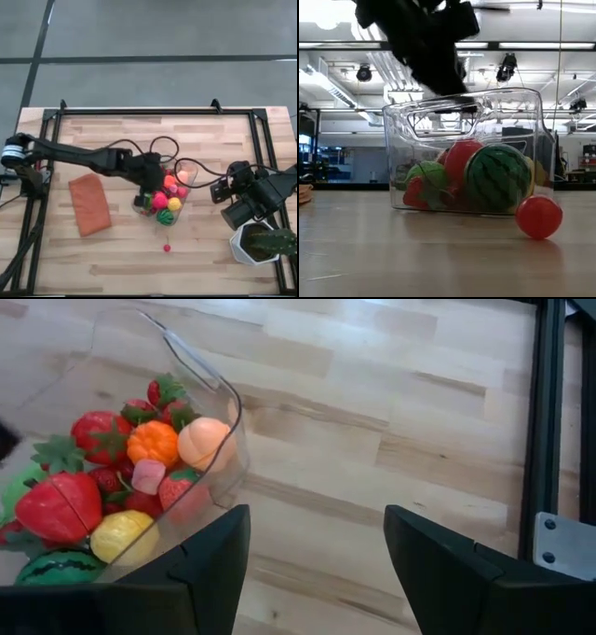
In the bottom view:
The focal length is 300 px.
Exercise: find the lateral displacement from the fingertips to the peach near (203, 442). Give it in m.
The left/right displacement of the peach near (203, 442) relative to the tool tip is 0.10 metres to the left.
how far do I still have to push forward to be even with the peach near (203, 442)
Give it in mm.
The axial distance from the jaws to the peach near (203, 442) is 177 millimetres.
